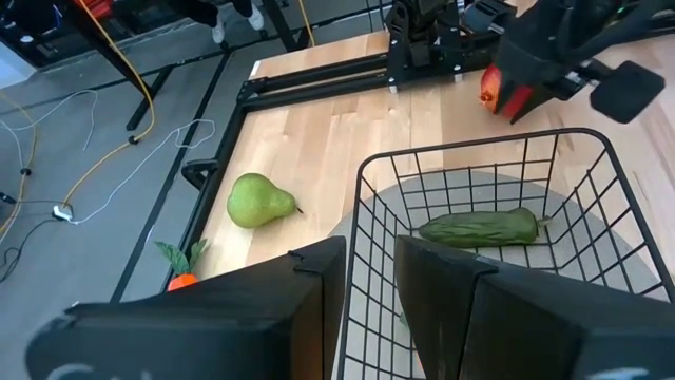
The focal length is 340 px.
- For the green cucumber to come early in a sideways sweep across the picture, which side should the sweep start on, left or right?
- Right
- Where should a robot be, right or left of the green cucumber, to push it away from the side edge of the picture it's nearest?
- Right
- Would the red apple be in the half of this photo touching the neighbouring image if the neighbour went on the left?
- No
